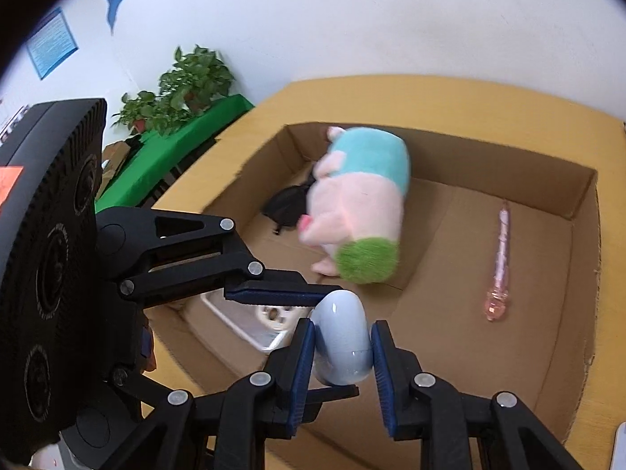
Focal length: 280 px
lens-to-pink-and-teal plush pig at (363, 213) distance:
246 mm
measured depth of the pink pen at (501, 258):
257 mm
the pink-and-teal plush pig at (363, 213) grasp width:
99 mm
